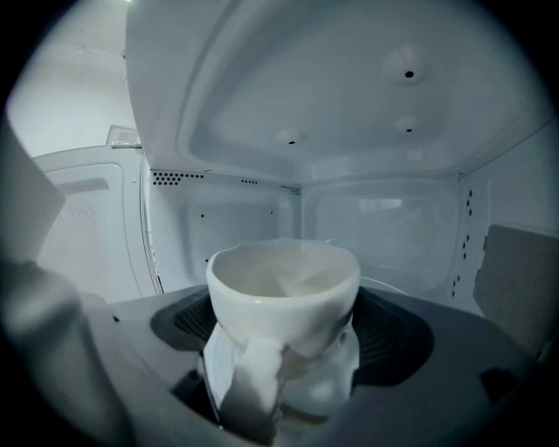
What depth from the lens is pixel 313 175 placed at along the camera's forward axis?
0.22 m

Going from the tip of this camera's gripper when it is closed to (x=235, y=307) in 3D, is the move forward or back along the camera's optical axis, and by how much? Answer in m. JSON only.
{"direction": "back", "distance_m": 0.058}

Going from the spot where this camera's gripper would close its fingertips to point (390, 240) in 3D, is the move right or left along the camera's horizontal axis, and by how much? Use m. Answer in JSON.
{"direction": "right", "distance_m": 0.179}

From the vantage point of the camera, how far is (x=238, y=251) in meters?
0.10

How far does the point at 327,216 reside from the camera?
0.26 m

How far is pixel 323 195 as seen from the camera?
0.26 m

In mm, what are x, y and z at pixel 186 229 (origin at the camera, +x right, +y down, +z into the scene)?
(-120, 9, 144)

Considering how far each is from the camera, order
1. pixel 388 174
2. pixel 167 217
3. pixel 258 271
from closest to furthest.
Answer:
1. pixel 258 271
2. pixel 167 217
3. pixel 388 174

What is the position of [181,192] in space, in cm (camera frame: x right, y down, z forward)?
(-12.0, -3.6, 13.3)

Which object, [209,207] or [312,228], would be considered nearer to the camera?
[209,207]

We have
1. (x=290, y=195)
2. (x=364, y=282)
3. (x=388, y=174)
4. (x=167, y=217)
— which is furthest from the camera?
(x=290, y=195)

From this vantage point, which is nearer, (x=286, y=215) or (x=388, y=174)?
(x=388, y=174)

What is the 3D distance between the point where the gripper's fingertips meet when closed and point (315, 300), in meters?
0.07

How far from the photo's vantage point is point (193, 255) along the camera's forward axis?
6.00 inches

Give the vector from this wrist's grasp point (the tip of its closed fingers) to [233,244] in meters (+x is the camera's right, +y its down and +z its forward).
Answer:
(-0.071, -0.017, 0.097)

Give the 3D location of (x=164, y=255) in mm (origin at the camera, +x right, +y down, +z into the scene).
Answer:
(-140, 39, 123)

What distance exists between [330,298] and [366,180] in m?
0.21

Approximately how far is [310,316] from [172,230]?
165 millimetres

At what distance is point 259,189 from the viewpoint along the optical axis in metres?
0.23

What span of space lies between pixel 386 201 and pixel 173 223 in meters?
0.30

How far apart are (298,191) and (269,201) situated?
7.2 centimetres

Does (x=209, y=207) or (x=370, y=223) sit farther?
(x=370, y=223)

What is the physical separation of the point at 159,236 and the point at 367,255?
30.6cm

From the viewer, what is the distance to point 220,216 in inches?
7.17

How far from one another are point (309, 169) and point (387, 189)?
129 mm

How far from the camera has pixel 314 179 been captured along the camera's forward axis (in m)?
0.23

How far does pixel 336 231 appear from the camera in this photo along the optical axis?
0.809 ft
